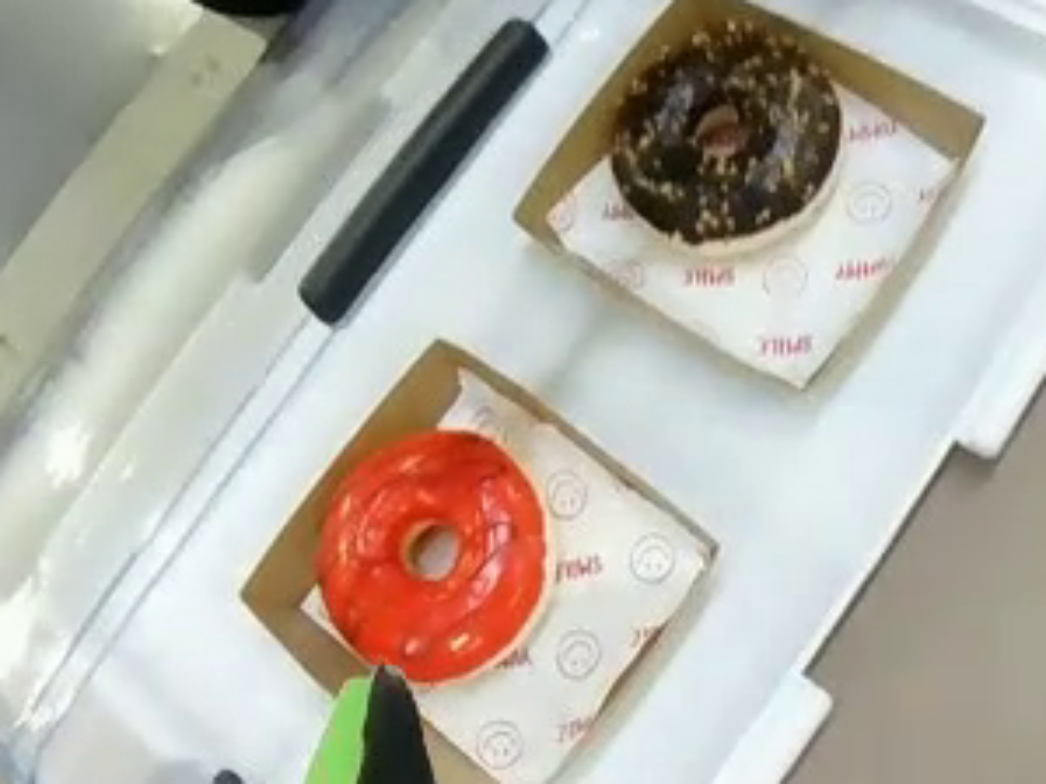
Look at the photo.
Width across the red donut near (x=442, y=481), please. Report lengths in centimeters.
8.1 centimeters
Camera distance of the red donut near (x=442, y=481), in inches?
17.3 inches
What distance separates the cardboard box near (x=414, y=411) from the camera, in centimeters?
46.3 centimeters
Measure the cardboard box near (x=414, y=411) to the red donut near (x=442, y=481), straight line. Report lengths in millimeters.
35 millimeters
